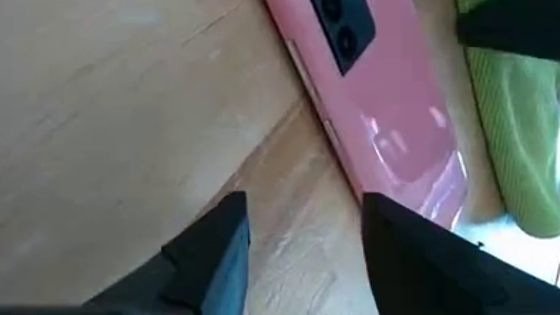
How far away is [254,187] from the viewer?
0.413 ft

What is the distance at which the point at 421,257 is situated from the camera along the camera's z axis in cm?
7.6

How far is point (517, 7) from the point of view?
20.5cm

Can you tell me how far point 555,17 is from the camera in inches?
7.79

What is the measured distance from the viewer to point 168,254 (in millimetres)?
74

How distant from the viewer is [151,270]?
0.223 ft

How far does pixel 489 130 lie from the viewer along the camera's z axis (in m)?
0.268

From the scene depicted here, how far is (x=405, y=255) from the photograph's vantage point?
8.2 centimetres

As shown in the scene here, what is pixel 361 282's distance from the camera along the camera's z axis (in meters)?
0.170
